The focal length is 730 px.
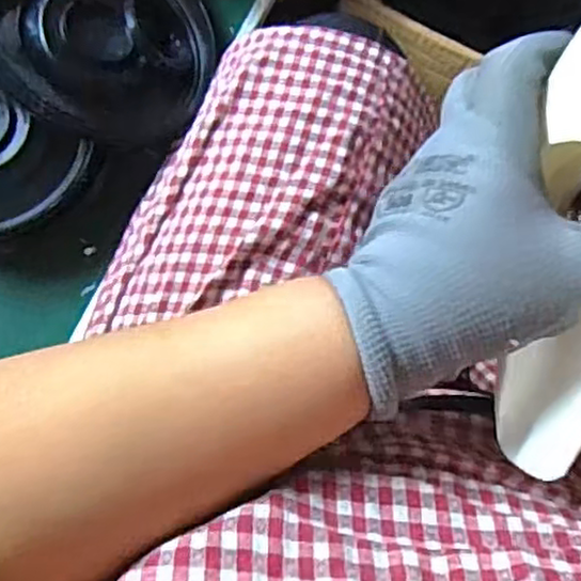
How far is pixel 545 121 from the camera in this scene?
26.6 cm

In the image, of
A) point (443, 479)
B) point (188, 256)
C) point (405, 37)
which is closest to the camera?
point (443, 479)

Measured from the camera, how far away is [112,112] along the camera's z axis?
0.45 m

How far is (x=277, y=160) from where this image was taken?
41.2 cm

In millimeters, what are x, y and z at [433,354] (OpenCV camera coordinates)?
(49, 20, 254)

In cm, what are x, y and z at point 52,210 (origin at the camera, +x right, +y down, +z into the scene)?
(-15.2, -5.2, 46.0)

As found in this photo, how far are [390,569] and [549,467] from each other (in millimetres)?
72

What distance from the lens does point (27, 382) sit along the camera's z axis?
0.25m

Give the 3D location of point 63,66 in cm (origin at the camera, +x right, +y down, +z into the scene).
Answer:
(-14.1, -13.9, 43.5)

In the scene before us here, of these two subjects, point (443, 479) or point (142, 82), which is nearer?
point (443, 479)

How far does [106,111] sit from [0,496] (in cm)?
28.6

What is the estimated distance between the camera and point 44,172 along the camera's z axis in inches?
17.81

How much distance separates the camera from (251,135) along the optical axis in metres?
0.42

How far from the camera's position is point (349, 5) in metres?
0.56

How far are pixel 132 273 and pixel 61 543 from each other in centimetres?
21.0

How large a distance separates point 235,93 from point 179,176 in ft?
0.20

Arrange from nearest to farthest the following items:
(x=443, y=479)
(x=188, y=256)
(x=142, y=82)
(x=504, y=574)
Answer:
1. (x=504, y=574)
2. (x=443, y=479)
3. (x=188, y=256)
4. (x=142, y=82)

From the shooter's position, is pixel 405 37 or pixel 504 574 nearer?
pixel 504 574

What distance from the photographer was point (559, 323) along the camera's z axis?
0.852ft

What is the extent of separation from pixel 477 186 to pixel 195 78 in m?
0.28

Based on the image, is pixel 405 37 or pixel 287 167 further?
pixel 405 37

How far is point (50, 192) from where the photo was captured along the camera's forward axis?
456 mm

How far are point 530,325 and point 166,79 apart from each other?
30.9 centimetres
